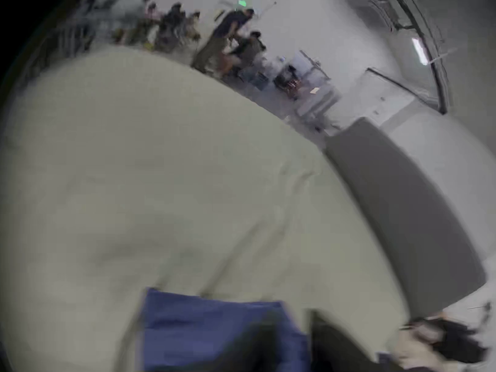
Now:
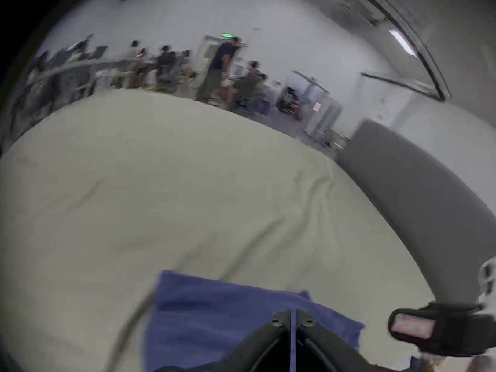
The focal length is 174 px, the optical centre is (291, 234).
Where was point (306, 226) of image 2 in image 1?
[286, 229]
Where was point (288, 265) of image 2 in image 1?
[266, 272]
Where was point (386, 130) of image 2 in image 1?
[380, 132]
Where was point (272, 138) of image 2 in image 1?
[264, 121]
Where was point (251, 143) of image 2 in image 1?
[243, 127]
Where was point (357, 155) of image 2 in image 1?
[346, 151]
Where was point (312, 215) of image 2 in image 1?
[293, 217]
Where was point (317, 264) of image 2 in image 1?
[293, 270]
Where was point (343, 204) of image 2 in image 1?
[324, 204]
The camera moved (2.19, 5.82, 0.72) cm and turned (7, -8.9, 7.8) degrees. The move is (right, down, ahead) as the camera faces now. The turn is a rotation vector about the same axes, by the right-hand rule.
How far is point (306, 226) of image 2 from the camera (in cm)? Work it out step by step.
Match in image 1: (286, 229)
Lens distortion: small
Corrected for the turn = (286, 229) rotated by (-7, 8.9, -7.8) degrees = (314, 249)
Shift in y = 249 - 226 = 23 px
Pixels from centre = 249 - 234 = 15 px
Depth = (focal length · move down - pixels from centre · move ahead) / shift = (174 · 5.82 - 15 · 0.72) / 23 = (1012.68 - 10.8) / 23 = 1001.88 / 23 = 43.6 cm
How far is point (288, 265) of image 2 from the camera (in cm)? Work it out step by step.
Match in image 1: (266, 272)
Lens distortion: small
Corrected for the turn = (266, 272) rotated by (-7, 8.9, -7.8) degrees = (300, 296)
Shift in y = 296 - 265 = 31 px
Pixels from centre = 296 - 234 = 62 px
Depth = (focal length · move down - pixels from centre · move ahead) / shift = (174 · 5.82 - 62 · 0.72) / 31 = (1012.68 - 44.64) / 31 = 968.04 / 31 = 31.2 cm
